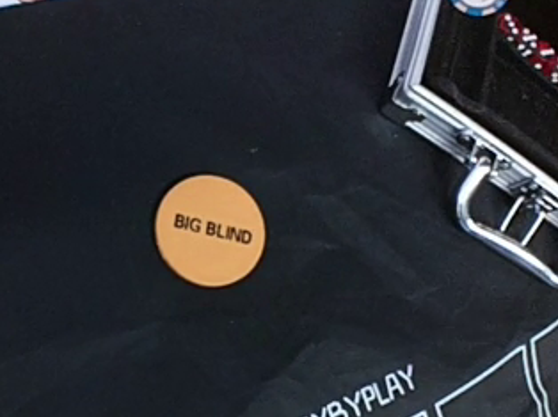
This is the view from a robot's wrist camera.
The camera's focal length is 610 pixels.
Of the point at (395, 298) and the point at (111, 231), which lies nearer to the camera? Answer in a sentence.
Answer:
Between the point at (395, 298) and the point at (111, 231), the one closer to the camera is the point at (111, 231).
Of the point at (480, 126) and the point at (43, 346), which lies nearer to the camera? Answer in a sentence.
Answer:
Between the point at (480, 126) and the point at (43, 346), the one closer to the camera is the point at (43, 346).
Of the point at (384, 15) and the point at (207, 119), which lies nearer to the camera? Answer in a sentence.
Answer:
Between the point at (384, 15) and the point at (207, 119), the one closer to the camera is the point at (207, 119).
